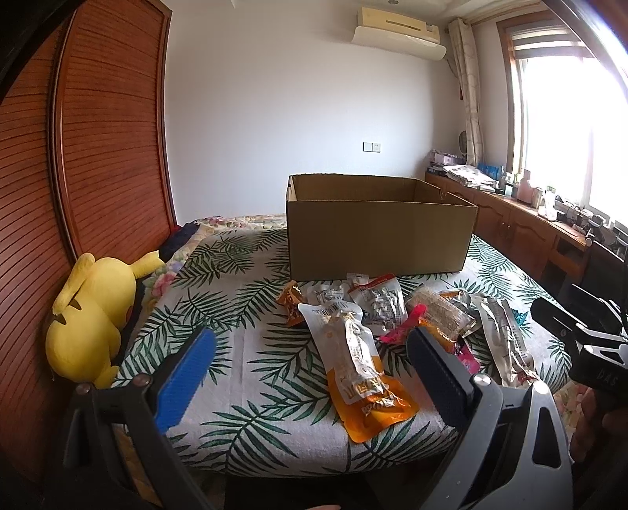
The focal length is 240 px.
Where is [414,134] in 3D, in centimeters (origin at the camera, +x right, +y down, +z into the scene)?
(96.8, -119.4, 191.6)

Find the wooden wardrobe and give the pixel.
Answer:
(94, 156)

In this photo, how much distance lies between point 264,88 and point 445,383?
223.3cm

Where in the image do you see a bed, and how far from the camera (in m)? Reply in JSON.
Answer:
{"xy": [235, 372], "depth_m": 0.209}

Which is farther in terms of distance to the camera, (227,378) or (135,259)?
(135,259)

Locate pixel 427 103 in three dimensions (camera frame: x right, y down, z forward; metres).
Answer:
(1.104, -1.506, 1.760)

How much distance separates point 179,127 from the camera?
170.3cm

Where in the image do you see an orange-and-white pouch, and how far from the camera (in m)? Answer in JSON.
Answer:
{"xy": [359, 365], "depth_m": 0.195}

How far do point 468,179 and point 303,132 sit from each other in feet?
4.608

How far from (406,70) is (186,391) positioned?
2559mm

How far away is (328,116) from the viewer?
181.7 centimetres

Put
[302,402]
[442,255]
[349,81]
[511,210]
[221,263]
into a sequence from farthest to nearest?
[349,81] > [511,210] > [221,263] > [442,255] > [302,402]

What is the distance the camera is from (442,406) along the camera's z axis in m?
0.068

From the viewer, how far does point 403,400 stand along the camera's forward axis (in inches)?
6.86

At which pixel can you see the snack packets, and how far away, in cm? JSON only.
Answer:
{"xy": [376, 325], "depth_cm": 26.1}

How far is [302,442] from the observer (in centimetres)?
14.6

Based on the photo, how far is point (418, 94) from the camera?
1717mm

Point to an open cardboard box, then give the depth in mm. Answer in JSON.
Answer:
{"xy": [379, 227], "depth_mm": 317}

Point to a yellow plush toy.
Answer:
(88,317)

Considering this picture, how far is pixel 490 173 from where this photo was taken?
148.6cm

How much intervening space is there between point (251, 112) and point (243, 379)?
2.116 metres

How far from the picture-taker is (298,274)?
34.7cm

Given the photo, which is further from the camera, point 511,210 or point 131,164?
point 511,210
